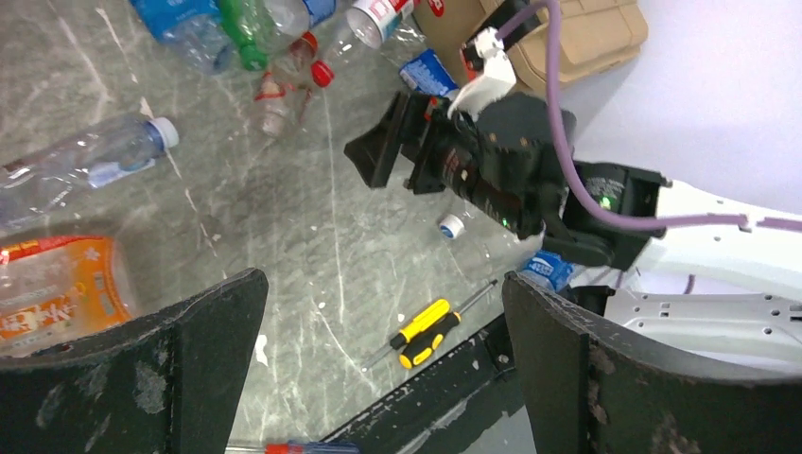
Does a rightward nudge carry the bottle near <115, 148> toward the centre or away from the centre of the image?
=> toward the centre
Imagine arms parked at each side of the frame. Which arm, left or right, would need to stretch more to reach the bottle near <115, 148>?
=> right
